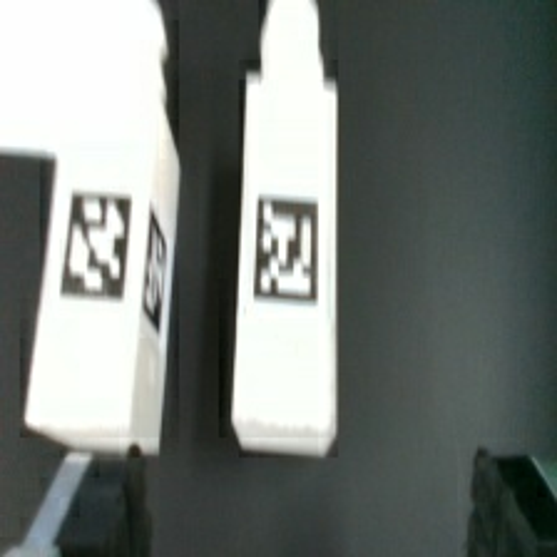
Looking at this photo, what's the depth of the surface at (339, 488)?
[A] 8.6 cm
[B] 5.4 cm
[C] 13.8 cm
[C]
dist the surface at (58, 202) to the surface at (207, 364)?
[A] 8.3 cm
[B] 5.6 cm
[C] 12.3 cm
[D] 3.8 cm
[B]
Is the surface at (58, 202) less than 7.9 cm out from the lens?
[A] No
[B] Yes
[A]
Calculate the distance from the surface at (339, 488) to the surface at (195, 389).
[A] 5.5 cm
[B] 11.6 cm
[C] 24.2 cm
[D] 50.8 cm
[A]
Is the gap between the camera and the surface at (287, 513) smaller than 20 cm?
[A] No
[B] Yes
[B]
